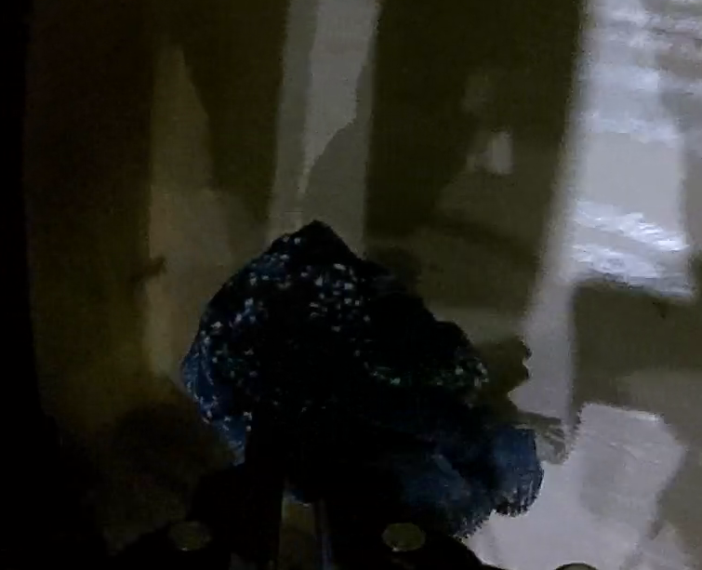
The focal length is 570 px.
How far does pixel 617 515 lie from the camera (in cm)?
16.5

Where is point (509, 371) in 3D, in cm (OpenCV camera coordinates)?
(5.2, 2.8, 18.2)

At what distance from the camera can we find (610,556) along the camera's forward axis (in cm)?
16.9

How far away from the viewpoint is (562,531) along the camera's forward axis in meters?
0.178

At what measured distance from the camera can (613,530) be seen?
16.7 cm

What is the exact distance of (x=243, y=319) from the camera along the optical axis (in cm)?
12.6

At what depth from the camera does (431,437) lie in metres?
0.122

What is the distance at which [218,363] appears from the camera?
12.5cm

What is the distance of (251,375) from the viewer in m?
0.122

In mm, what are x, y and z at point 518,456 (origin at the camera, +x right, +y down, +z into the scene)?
(42, 43, 134)

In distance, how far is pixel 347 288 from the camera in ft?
0.410
